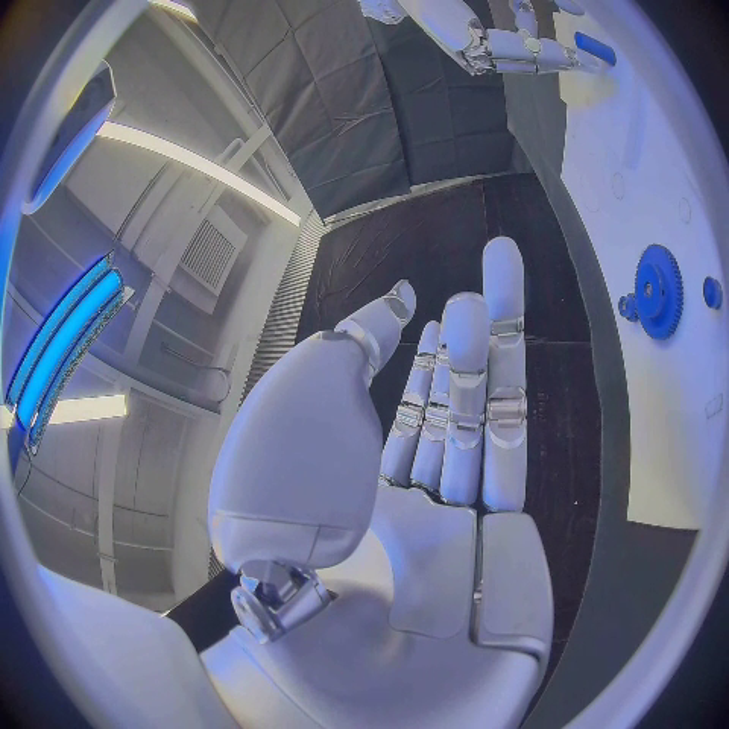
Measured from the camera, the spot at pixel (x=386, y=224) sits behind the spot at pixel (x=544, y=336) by 51.3 cm.
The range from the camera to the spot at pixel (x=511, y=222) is 75.7 cm.
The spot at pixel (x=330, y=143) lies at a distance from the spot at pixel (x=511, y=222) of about 95.9 cm.
